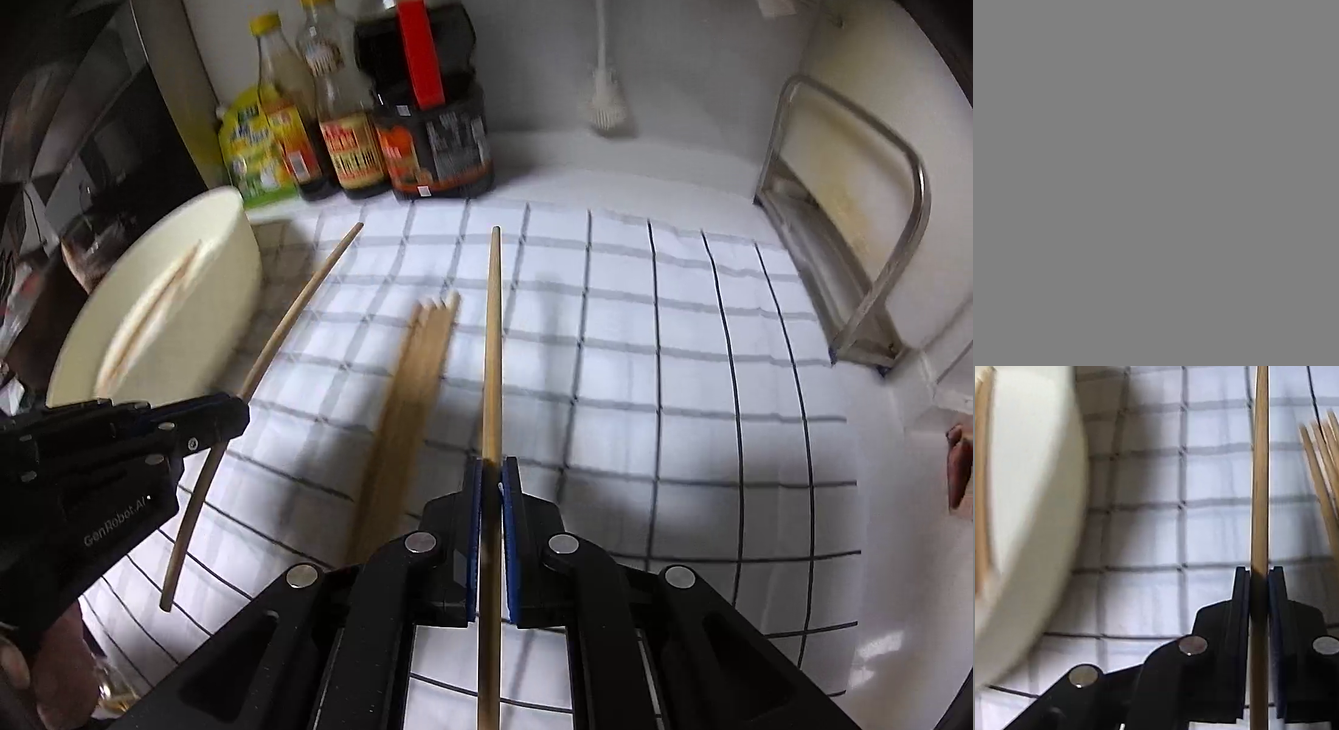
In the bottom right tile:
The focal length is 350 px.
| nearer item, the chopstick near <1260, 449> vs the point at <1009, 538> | The chopstick near <1260, 449>. |
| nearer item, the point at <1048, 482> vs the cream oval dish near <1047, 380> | The point at <1048, 482>. |
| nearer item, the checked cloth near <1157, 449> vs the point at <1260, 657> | The point at <1260, 657>. |
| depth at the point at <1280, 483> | 20.1 centimeters. |
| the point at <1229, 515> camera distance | 20.2 centimeters. |
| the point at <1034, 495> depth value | 13.4 centimeters. |
